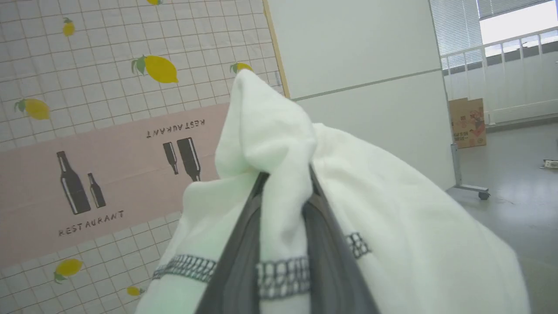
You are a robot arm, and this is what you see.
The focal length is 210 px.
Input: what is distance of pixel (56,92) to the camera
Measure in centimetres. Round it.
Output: 58 cm
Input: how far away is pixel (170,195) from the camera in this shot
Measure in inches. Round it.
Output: 28 in
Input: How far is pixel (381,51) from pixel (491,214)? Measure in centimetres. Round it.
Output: 103 cm
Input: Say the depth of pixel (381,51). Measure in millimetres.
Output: 841 mm
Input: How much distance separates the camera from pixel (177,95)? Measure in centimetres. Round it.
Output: 69 cm
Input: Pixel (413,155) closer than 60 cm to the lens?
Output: no
